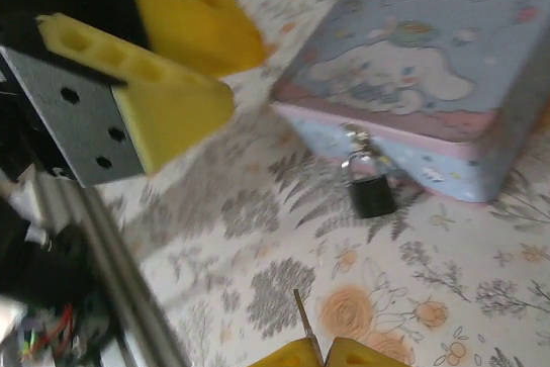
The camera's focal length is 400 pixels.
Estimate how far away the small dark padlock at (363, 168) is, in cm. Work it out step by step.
Physical size ≈ 6.7 cm
Edge pixels: (351, 125), (377, 215)
Size in the image = √((377 − 351)² + (215 − 125)²) = 94 px
Distance = focal length × physical size / size in the image = 400 × 6.7 / 94 = 28.5 cm
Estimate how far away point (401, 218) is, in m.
0.288
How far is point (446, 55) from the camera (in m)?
0.243
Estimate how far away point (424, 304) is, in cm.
25.1
